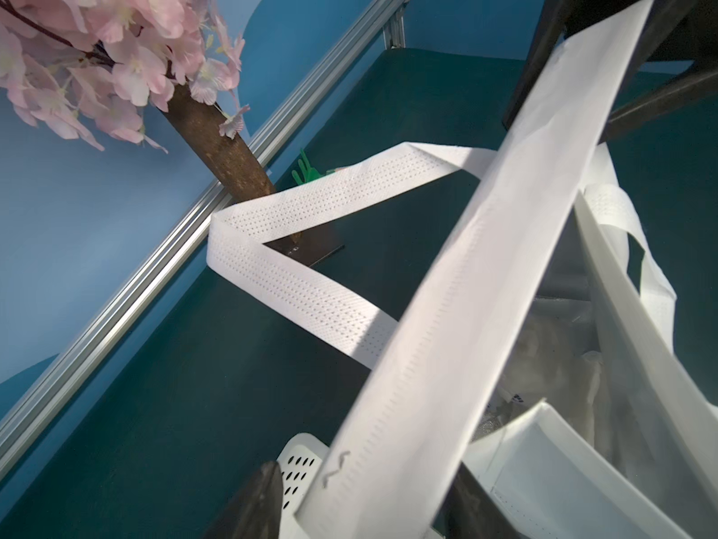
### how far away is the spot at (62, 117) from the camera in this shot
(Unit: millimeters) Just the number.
198

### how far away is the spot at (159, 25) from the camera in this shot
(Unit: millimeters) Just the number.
190

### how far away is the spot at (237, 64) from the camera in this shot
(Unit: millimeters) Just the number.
260

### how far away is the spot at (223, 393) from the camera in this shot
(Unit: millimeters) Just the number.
383

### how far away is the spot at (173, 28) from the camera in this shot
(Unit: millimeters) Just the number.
199

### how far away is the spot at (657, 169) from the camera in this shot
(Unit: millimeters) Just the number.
386

